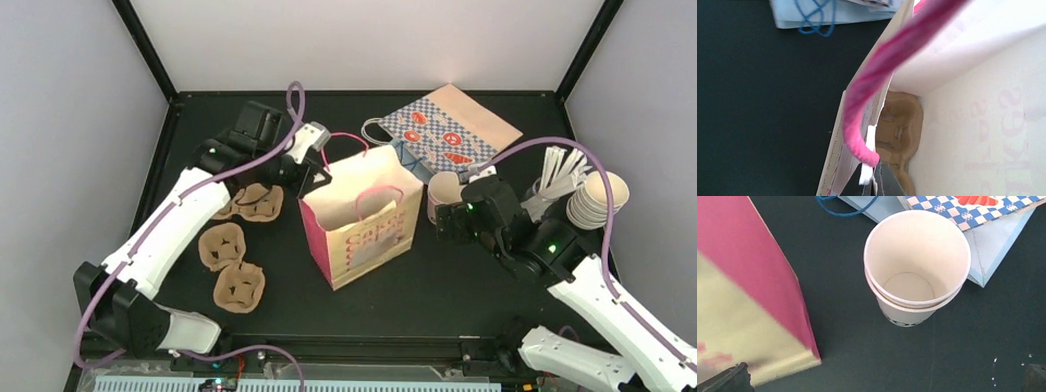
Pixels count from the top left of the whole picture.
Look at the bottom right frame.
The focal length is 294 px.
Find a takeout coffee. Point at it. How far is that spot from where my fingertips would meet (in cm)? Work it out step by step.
Where the fingertips would meet: at (887, 381), depth ≈ 9.6 cm
Takeout coffee: at (916, 266), depth ≈ 32.8 cm
Forward = object depth - fingertip depth = 32.8 - 9.6 = 23.2 cm
Right of the fingertips ≈ 3.8 cm
Down from the fingertips ≈ -4.7 cm
Total distance = √(forward² + right² + down²) = √(23.2² + 3.8² + (-4.7)²) = 24.0 cm
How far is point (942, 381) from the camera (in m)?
0.323
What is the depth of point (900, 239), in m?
0.278
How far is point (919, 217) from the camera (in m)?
0.257
